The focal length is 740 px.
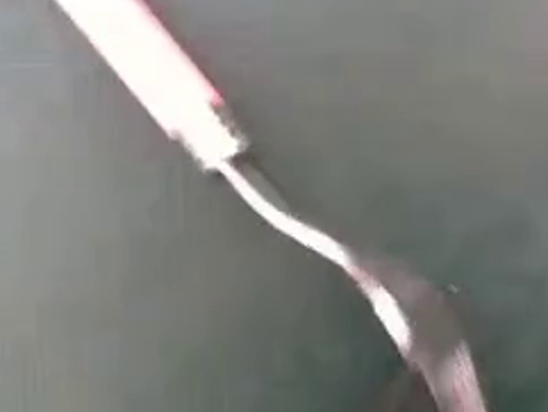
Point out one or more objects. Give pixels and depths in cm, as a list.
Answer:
- silver tines (458,394): 11.9 cm

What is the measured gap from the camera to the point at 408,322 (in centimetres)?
12.2

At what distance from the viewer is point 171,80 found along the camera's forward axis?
0.429 feet

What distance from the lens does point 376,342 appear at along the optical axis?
12.3cm

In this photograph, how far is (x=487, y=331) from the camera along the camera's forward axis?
0.394 ft

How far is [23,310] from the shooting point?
0.13 metres

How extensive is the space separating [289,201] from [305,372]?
0.03m

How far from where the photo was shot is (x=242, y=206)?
5.05 inches

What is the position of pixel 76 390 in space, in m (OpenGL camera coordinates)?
(-0.031, -0.031, -0.130)

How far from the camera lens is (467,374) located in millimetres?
120

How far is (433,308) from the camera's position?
122 millimetres

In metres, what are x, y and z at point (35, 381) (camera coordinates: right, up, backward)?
(-0.038, -0.029, -0.131)
